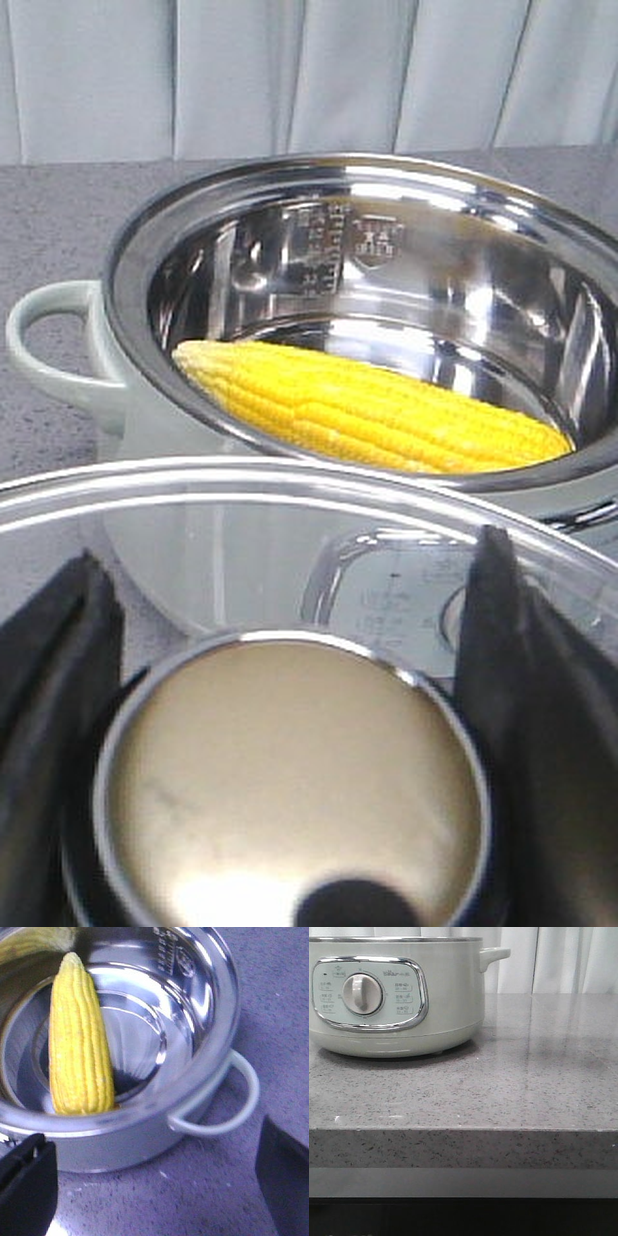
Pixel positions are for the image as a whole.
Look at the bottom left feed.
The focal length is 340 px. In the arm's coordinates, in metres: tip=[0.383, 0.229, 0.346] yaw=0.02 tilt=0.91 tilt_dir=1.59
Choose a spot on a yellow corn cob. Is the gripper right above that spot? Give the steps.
Yellow corn cob: pixel (78, 1042)
Going straight down, the gripper lands at: (157, 1228)
Error right in the image: about -0.062 m
Error up in the image: about 0.129 m
Image right, in the arm's axes = (cos(yaw), sin(yaw)) = (cos(0.02), sin(0.02)) = (1.000, 0.020)
Image up, in the arm's axes = (-sin(yaw), cos(yaw)) = (-0.020, 1.000)
Move = error right * image right + error up * image up = -0.062 * (1.000, 0.020) + 0.129 * (-0.020, 1.000) = (-0.065, 0.128) m
New position = tip + move = (0.383, 0.229) + (-0.065, 0.128) = (0.318, 0.357) m
Distance to move = sqrt((-0.065)^2 + 0.128^2) = 0.144 m
Lined up (within 0.02 m)? 0.144 >= 0.02, so no
